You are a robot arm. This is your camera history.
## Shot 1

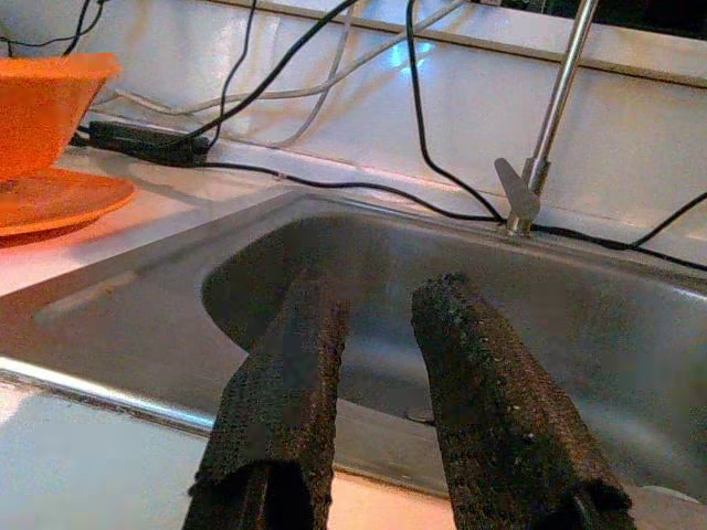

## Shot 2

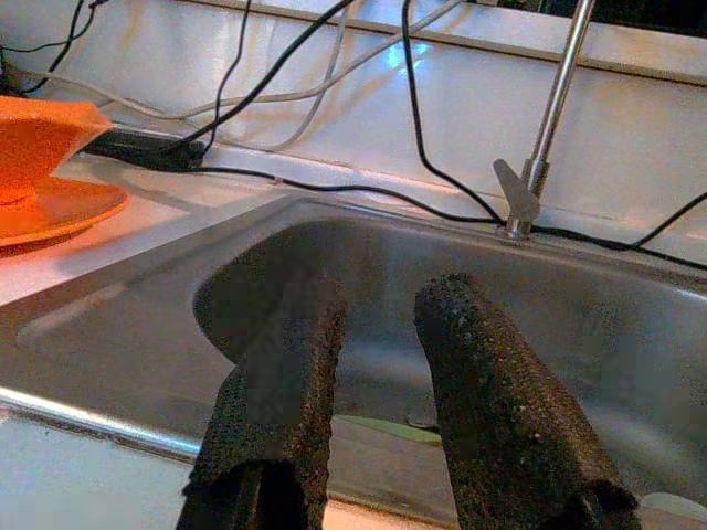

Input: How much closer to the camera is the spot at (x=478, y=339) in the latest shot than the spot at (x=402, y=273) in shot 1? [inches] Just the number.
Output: 16.0
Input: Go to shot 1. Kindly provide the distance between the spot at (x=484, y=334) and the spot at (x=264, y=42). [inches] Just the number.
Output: 21.4
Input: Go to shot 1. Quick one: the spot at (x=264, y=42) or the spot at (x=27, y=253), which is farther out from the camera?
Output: spot at (x=264, y=42)
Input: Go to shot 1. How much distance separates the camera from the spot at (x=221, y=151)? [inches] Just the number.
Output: 22.4
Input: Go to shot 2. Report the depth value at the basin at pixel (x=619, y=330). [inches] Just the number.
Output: 17.9
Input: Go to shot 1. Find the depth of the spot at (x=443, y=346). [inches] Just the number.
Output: 3.4
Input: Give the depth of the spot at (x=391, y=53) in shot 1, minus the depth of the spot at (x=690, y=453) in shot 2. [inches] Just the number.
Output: 3.9
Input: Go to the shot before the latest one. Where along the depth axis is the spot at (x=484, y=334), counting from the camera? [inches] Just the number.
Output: 3.0
